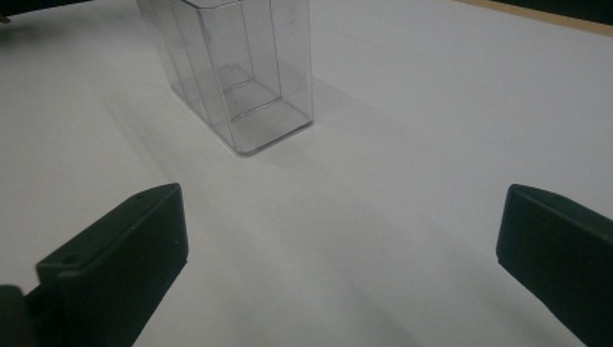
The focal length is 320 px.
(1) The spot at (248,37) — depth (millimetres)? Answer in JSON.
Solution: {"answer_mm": 166}
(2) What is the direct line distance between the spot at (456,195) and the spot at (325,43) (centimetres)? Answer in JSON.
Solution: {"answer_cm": 21.9}
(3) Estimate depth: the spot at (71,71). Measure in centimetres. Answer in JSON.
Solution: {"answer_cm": 30.3}
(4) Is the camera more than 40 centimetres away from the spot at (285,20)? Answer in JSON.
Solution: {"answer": false}
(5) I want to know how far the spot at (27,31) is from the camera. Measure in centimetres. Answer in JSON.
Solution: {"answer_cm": 38.9}
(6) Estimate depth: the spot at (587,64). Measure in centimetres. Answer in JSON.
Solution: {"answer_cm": 27.0}
